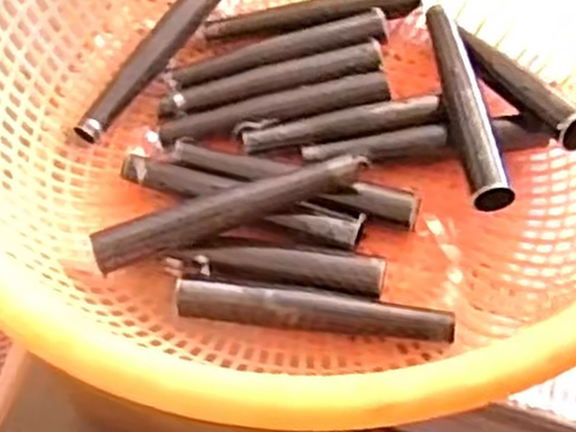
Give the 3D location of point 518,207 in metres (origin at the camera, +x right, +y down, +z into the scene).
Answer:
(0.138, -0.005, 0.505)

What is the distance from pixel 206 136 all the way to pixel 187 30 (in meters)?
0.082

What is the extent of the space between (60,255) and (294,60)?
0.193 meters

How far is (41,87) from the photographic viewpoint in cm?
51.1

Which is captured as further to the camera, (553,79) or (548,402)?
(553,79)

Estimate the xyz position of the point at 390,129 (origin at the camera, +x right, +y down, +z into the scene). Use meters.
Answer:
(0.063, -0.053, 0.511)

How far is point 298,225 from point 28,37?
0.657ft

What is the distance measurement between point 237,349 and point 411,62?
229 millimetres

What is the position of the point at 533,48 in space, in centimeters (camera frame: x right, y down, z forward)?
(15.8, -10.8, 53.8)

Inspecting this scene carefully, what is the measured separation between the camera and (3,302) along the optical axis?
33.4cm

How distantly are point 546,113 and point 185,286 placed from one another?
0.220m

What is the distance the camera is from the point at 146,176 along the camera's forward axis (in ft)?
1.634

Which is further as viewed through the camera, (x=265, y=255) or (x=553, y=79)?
(x=553, y=79)

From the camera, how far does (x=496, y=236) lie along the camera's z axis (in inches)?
19.46

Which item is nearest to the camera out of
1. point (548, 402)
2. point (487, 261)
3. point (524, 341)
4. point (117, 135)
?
point (524, 341)

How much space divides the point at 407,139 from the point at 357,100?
0.041 meters

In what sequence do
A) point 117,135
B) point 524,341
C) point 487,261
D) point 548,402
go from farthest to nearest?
point 117,135 → point 487,261 → point 548,402 → point 524,341

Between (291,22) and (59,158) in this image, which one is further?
(291,22)

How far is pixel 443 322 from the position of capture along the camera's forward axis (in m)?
0.435

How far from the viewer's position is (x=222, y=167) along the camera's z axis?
0.510 meters

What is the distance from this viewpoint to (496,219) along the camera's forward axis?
49.6cm

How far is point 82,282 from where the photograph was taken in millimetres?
459

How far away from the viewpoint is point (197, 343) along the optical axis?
45.7cm
